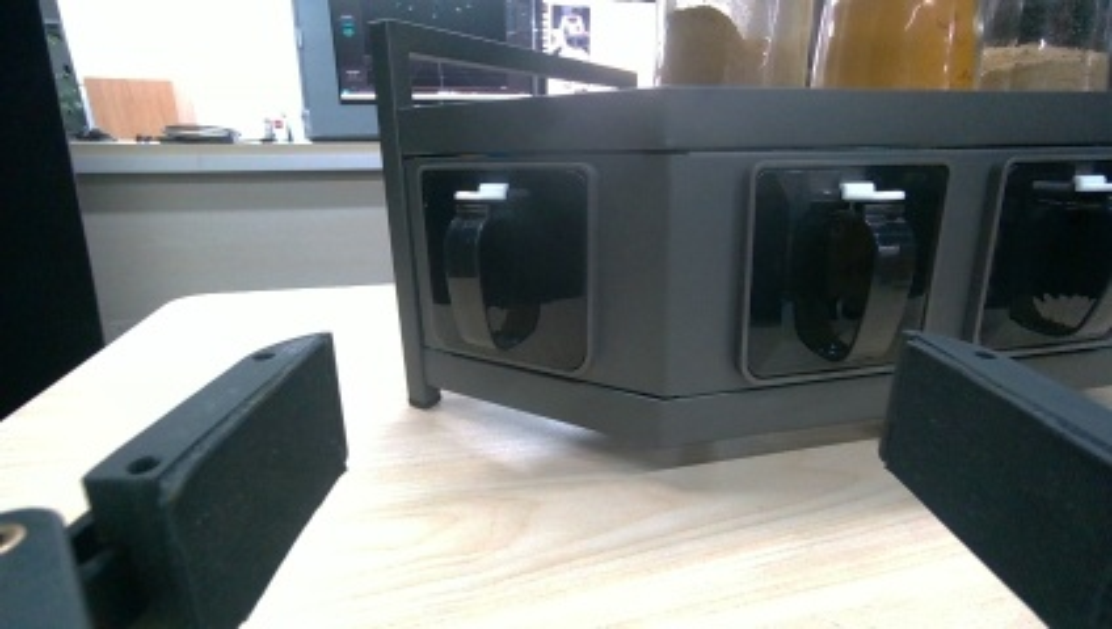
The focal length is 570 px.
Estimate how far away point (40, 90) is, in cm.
104.0
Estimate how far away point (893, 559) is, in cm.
15.4
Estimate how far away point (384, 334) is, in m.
0.352
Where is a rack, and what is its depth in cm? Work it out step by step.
Location: (656, 263)
Edges: (717, 440), (753, 90)
Span in the image = sqrt((753 - 717)^2 + (440 - 90)^2) = 352 px
True span ≈ 10.7 cm
Distance from the camera = focal length * true span / span in the image = 570 * 10.7 / 352 = 17.3 cm
